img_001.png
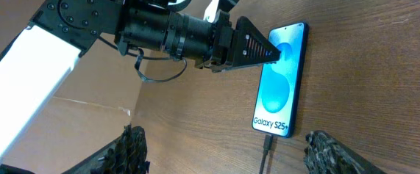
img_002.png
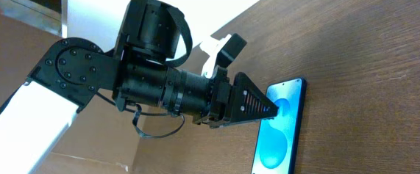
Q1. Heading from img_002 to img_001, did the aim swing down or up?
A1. down

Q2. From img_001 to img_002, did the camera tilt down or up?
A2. up

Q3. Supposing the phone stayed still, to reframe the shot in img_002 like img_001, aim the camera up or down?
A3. down

